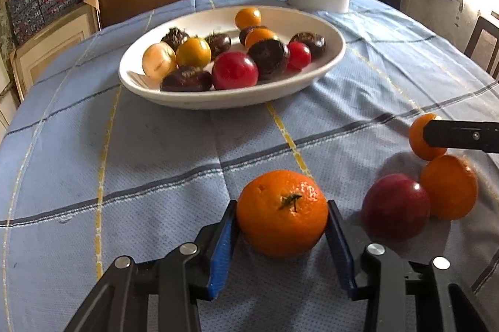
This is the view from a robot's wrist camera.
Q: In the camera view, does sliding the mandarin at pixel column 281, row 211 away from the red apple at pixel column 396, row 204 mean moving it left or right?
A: left
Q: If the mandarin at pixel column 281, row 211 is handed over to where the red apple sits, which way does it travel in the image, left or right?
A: right
